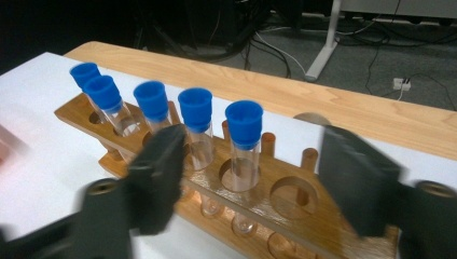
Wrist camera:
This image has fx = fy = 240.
Suppose the arm on whichever side of the frame is closer handles the blue-capped test tube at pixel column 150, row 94. Is that the left-side arm? Format: JSON Answer: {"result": "yes"}
If the arm slides the blue cap at pixel column 245, row 110 to the left in the image, does that move it toward or away from the blue-capped test tube? Format: JSON Answer: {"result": "toward"}
